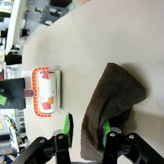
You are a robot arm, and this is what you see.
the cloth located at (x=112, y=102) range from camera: 13.0 cm.
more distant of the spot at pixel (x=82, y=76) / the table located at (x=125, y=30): The spot at pixel (x=82, y=76).
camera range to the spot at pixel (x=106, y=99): 12.8 cm.
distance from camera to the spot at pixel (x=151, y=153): 6.8 cm.
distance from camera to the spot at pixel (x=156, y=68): 15.0 cm.
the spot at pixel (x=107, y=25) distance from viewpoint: 21.2 cm.
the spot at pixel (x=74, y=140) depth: 30.2 cm.
